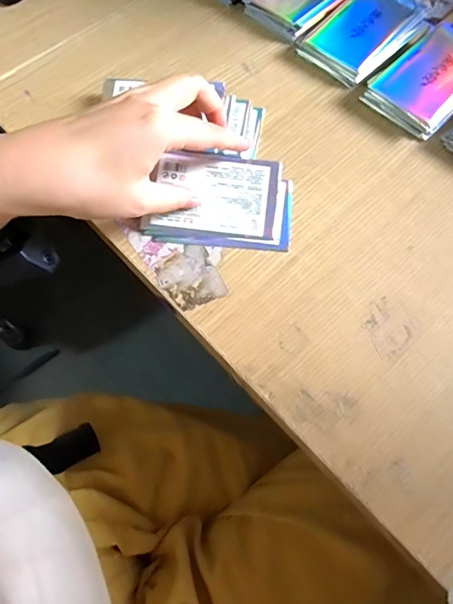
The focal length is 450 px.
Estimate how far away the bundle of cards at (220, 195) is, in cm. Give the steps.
Endpoints: (140, 220), (289, 236)
True span ≈ 10.7 cm
Apparent span = sqrt((289 - 140)^2 + (236 - 220)^2) = 150 px
Distance = focal length * true span / apparent span = 450 * 10.7 / 150 = 32.1 cm
